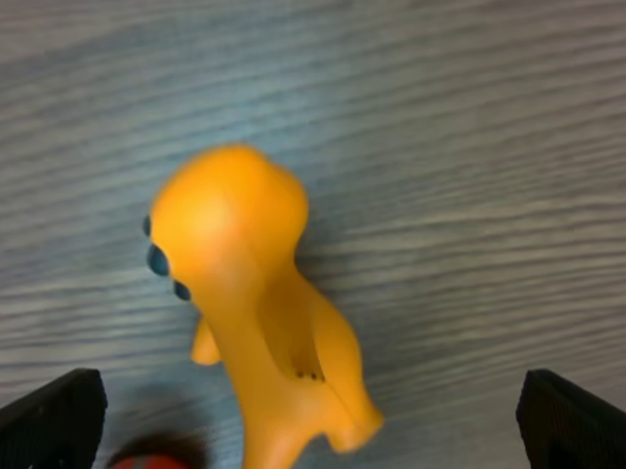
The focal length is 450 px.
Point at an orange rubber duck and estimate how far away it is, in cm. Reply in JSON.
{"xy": [224, 225], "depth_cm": 16.9}
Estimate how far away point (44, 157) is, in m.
0.218
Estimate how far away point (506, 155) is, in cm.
24.3
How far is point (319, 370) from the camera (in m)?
0.173
